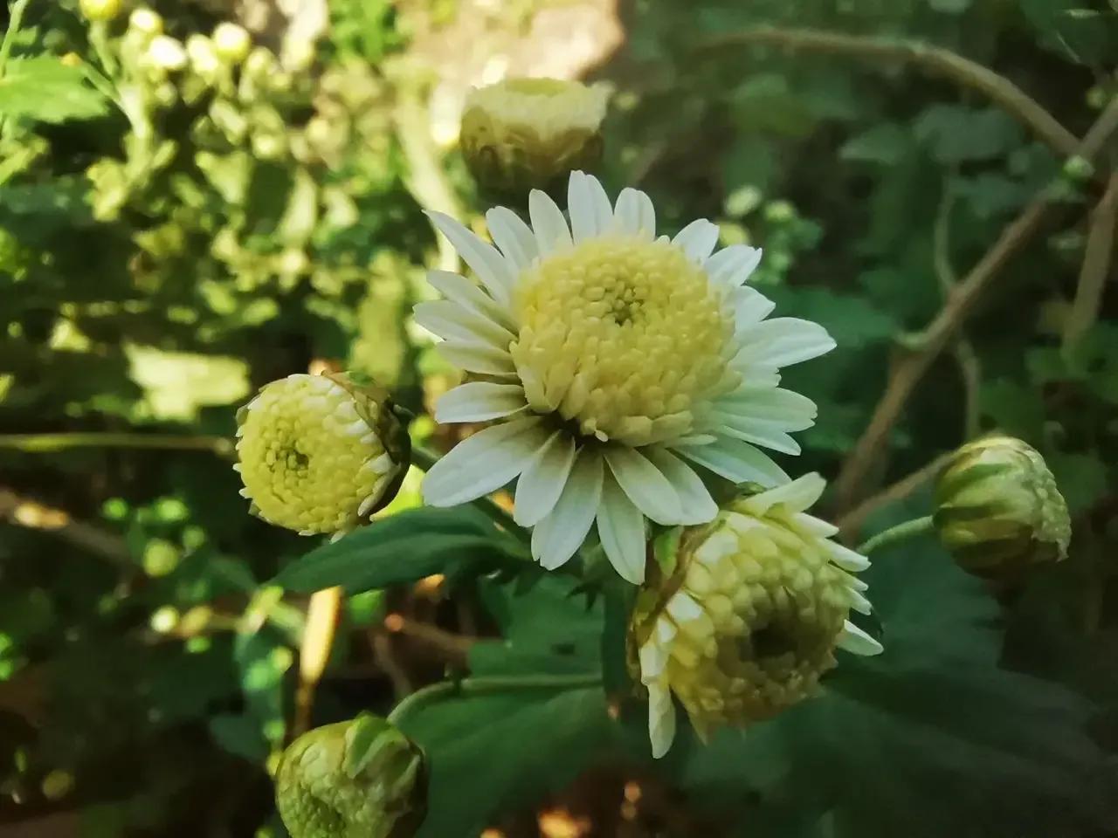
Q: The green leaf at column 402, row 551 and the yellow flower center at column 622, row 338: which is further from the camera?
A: The green leaf, by depth.
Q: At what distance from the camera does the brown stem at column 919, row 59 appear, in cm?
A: It's about 26.2 cm away.
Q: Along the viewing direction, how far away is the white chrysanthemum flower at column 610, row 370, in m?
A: Approximately 0.145 m.
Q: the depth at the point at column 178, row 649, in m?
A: I'd say 0.246 m.
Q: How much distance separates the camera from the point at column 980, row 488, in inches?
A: About 6.1 in.
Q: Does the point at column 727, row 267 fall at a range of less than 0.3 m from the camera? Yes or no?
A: Yes
